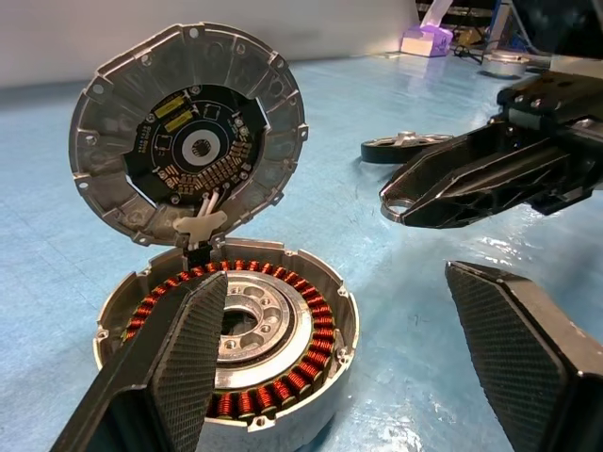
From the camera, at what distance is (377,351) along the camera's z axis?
6.48 inches

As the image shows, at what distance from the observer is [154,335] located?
70 mm

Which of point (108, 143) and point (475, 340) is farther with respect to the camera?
point (108, 143)

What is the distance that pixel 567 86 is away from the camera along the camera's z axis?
159 millimetres

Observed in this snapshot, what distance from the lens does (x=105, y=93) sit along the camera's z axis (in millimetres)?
108

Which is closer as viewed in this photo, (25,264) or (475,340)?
(475,340)

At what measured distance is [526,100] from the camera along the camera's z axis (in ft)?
0.534

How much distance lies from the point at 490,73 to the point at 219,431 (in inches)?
37.95

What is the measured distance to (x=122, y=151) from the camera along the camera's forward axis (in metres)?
0.124

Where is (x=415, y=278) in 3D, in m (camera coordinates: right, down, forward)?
(0.063, 0.025, 0.208)

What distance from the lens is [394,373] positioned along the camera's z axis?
0.512ft

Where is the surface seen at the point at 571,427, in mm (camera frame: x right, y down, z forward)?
(44, 32, 60)

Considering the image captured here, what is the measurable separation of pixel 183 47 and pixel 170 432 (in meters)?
0.106

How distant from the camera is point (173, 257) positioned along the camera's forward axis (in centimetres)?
15.8

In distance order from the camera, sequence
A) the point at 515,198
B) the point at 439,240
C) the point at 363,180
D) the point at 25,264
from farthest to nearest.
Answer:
1. the point at 363,180
2. the point at 439,240
3. the point at 25,264
4. the point at 515,198

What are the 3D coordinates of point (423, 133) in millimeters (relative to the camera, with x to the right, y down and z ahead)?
(142, -118, 438)

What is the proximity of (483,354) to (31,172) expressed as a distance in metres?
0.316

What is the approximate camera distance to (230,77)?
12.9 cm

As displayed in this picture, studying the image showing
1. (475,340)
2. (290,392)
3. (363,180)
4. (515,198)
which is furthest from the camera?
(363,180)

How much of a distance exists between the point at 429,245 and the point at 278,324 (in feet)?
0.454

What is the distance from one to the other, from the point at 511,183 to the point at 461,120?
0.407m

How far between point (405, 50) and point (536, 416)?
1.103 metres

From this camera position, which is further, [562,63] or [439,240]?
[439,240]
